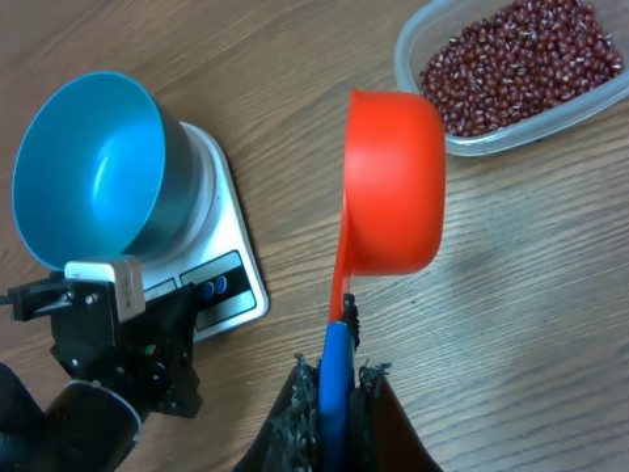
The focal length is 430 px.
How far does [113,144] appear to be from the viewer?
0.430 metres

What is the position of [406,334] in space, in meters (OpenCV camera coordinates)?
(0.075, 0.080, 0.339)

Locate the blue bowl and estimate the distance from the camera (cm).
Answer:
(91, 164), 43.2 cm

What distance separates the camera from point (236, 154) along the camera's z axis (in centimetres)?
43.2

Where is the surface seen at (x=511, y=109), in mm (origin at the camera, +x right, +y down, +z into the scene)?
(137, -88, 284)

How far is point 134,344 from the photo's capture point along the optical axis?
1.005ft

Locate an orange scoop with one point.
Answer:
(393,184)

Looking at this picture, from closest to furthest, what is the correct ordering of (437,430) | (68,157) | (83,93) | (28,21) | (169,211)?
1. (437,430)
2. (169,211)
3. (83,93)
4. (68,157)
5. (28,21)

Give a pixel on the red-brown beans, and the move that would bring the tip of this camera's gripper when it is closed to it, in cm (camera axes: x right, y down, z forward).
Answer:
(520,63), offset (13.8, -15.6, 19.3)

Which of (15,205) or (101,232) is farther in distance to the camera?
(101,232)

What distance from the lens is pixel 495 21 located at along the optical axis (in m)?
0.297

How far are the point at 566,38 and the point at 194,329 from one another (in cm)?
38.4

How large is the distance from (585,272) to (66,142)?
45.6cm

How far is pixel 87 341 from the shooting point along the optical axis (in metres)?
0.295

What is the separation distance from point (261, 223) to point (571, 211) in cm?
26.4

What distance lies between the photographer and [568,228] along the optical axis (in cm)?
30.1

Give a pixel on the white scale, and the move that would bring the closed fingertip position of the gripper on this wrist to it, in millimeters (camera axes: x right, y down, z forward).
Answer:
[235, 249], offset (-78, -22, 295)

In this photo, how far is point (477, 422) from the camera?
309 mm

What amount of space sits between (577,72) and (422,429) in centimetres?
28.4

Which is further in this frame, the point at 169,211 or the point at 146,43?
the point at 146,43

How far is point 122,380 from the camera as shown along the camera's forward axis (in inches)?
11.64
